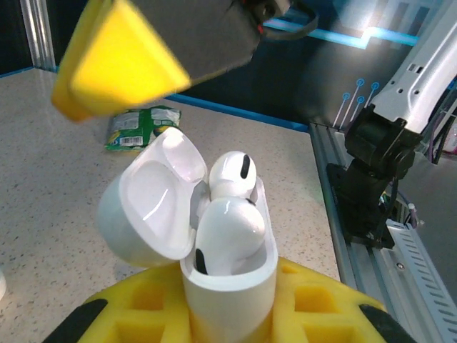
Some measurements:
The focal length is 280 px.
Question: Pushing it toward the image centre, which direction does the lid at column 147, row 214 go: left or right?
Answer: right

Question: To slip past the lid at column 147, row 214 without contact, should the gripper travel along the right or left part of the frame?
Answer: right

